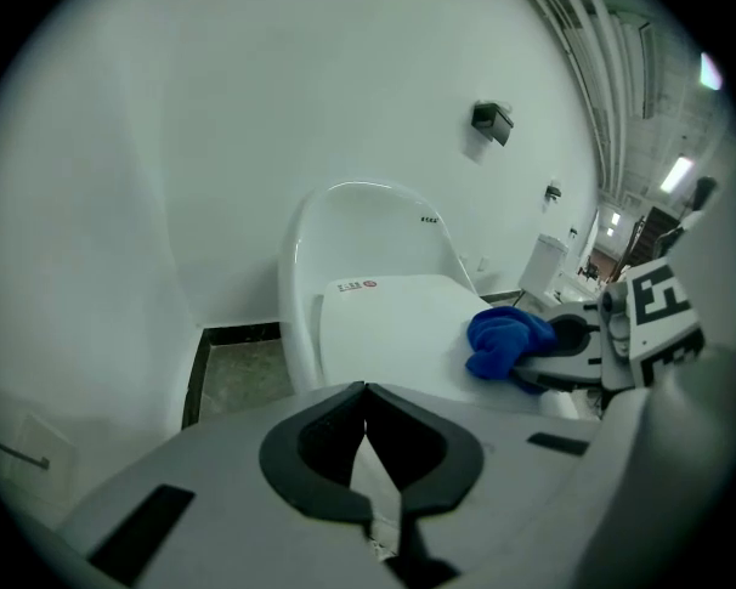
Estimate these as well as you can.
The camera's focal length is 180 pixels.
How far are the cloth at pixel (507, 340) and the spot at pixel (395, 318) from each other, in cm? A rough figure will do.
14 centimeters
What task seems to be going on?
Wiping a chair with a cloth
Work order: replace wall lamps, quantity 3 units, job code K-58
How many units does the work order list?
The work order lists 3 units.
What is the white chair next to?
The white chair is next to a pale wall.
how far away is the spot at pixel (211, 238) from the camera in this shot
Use cm. A rough figure will do.
43 centimeters
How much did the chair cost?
Can't tell from the photo
